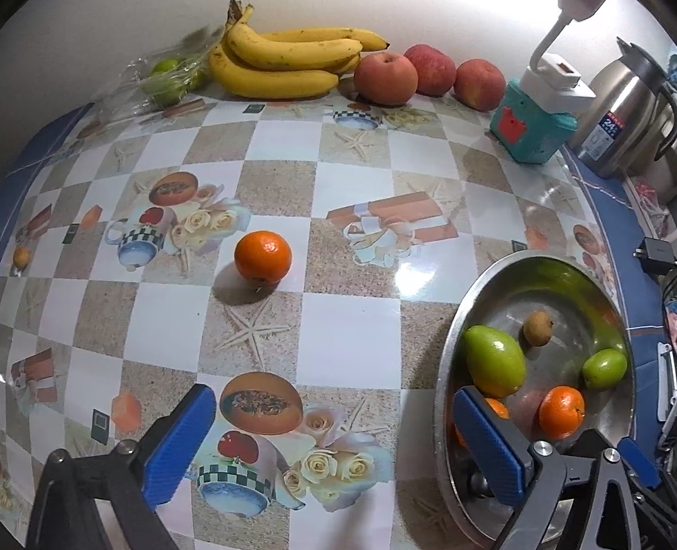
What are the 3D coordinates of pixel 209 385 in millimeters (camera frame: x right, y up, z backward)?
(-84, -70, -162)

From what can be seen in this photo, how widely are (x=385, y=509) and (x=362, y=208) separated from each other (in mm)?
221

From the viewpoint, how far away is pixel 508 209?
241 millimetres

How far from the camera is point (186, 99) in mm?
295

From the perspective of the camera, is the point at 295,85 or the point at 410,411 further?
the point at 295,85

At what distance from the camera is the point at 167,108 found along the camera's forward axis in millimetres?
286

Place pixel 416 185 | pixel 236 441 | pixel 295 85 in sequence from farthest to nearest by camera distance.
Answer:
pixel 295 85
pixel 416 185
pixel 236 441

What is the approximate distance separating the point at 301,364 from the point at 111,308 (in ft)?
0.535

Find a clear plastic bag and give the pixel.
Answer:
[168,82]

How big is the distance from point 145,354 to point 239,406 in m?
0.081

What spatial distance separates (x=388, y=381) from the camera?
173 millimetres

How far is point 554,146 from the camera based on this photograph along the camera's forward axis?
0.250m

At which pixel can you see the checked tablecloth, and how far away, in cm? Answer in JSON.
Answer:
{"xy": [350, 319], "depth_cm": 18.8}

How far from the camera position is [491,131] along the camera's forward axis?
0.302 metres

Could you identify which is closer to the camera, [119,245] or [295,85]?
[119,245]

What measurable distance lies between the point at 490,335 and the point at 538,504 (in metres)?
0.127

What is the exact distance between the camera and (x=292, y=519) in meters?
0.129

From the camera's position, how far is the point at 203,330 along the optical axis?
17.7 centimetres

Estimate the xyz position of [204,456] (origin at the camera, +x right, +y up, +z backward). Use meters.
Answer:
(-0.086, -0.114, -0.141)
